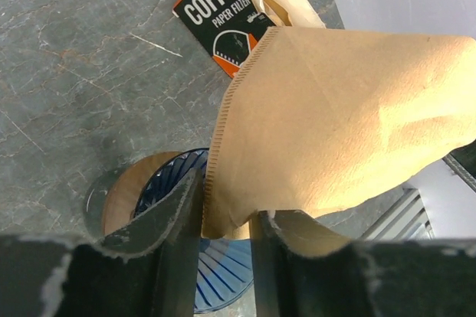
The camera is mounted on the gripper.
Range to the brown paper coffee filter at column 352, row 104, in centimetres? 11.5
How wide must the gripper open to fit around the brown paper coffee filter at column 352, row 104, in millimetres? 93
